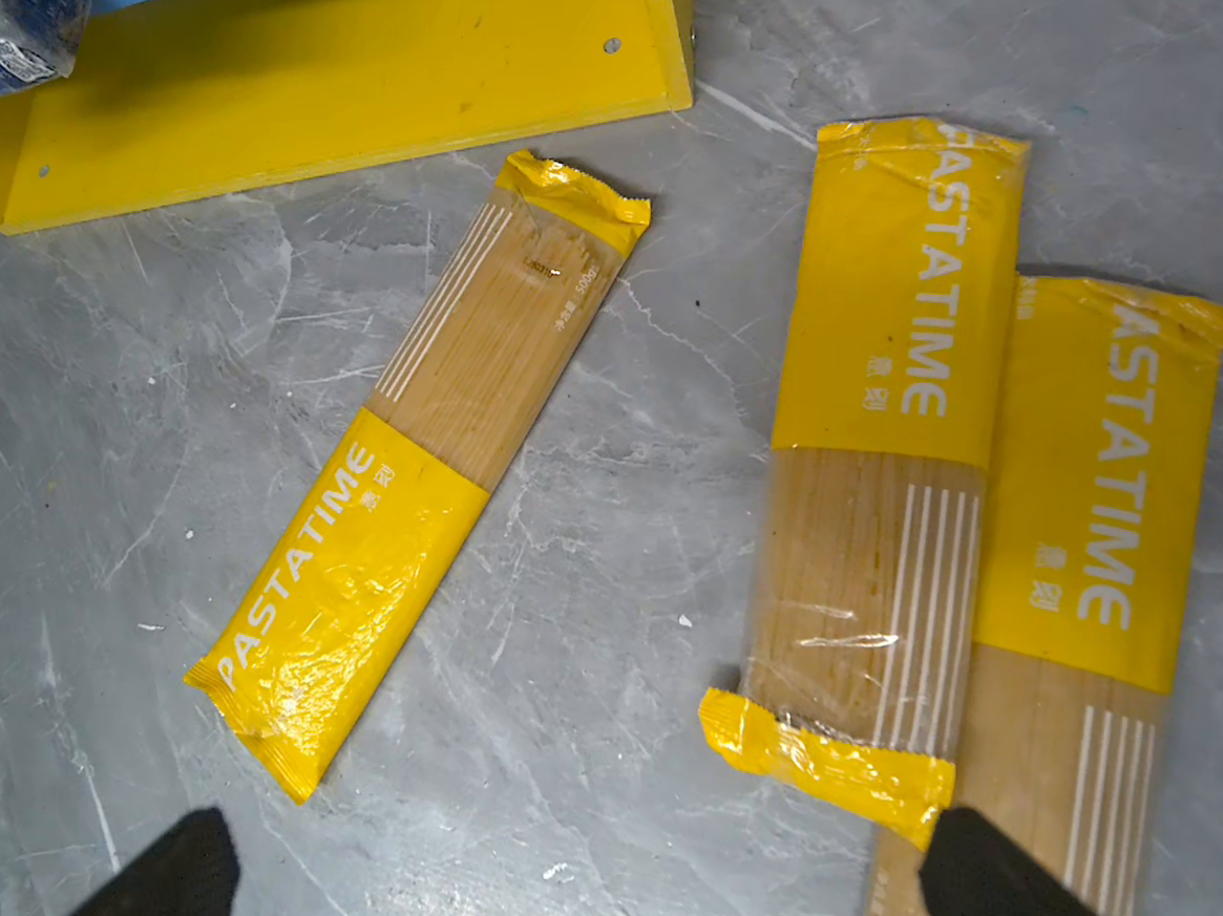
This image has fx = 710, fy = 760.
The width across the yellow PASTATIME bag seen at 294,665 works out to 8 cm.
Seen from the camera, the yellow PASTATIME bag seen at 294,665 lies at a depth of 34 cm.
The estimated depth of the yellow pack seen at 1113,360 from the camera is 26 cm.
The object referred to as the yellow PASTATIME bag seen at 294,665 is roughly 32 cm long.
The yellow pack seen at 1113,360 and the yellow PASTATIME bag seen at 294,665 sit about 37 cm from each other.
